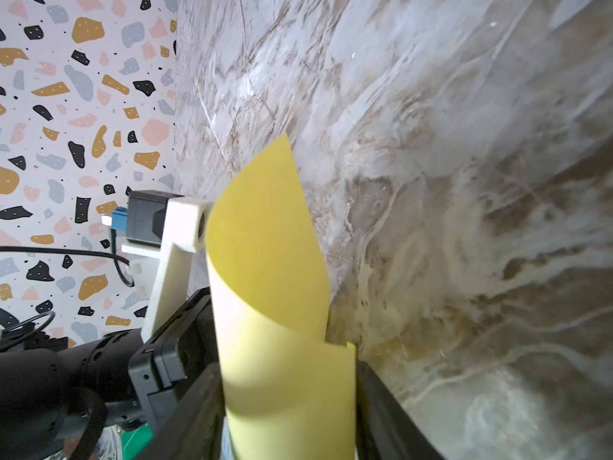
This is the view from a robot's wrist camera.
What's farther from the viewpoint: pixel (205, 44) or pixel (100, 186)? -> pixel (100, 186)
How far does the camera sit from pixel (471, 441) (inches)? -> 4.6 inches
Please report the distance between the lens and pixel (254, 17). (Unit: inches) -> 10.3 inches
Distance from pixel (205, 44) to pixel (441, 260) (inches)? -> 17.2 inches
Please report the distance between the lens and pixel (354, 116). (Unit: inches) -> 6.4 inches
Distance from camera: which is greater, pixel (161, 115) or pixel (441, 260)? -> pixel (161, 115)
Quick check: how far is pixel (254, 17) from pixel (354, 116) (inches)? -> 7.5 inches
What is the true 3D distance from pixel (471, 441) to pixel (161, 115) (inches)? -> 28.0 inches
